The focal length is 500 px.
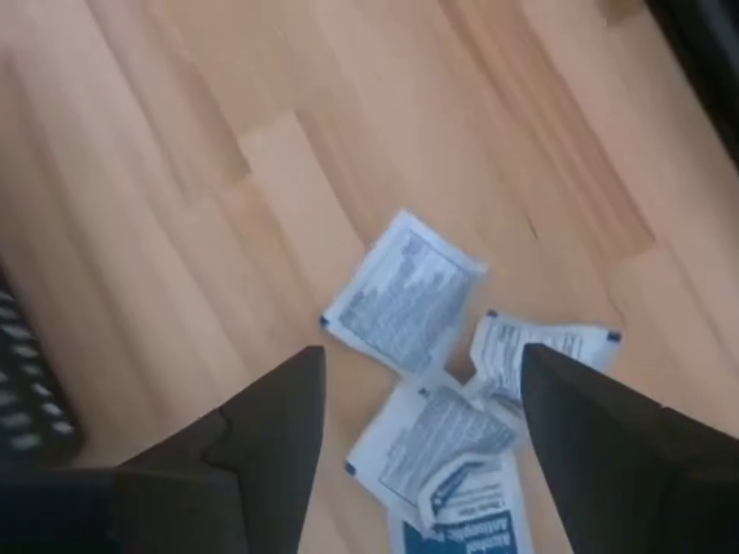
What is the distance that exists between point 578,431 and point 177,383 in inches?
5.48

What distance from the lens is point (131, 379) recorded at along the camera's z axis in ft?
0.58

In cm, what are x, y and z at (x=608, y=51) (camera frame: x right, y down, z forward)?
(8.6, -8.1, 17.6)

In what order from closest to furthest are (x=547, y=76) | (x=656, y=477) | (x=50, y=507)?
(x=50, y=507) < (x=656, y=477) < (x=547, y=76)

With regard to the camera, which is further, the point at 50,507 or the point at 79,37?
the point at 79,37

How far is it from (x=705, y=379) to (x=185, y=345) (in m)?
0.18

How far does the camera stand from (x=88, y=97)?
0.18 m

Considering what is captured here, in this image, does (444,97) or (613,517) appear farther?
(444,97)

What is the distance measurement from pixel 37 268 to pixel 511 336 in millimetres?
167

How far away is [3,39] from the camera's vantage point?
0.595 feet

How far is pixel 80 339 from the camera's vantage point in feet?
0.58

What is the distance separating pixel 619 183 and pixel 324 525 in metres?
0.16

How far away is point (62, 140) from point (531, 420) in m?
0.18

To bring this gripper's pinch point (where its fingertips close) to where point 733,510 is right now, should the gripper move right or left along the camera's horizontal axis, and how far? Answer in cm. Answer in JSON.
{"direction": "right", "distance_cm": 2.5}

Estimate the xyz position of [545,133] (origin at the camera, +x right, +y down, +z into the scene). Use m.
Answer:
(0.063, -0.051, 0.176)

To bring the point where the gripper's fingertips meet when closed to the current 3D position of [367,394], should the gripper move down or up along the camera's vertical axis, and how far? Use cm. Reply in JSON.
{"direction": "down", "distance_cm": 2.2}

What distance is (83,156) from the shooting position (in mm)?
179

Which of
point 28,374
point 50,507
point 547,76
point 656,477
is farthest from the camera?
point 547,76

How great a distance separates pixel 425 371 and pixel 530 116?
0.319 feet

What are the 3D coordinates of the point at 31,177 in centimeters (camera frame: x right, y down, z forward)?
(-12.0, -3.5, 17.9)

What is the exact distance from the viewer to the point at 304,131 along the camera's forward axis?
0.583 ft

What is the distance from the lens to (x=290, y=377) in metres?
0.08

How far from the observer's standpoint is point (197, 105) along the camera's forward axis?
0.587ft

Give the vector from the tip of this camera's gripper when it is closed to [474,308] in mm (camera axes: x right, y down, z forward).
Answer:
(23, -8, 61)

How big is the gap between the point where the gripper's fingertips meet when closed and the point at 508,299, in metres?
0.07

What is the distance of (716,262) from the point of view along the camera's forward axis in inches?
6.82

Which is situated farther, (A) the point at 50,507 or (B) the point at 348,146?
(B) the point at 348,146
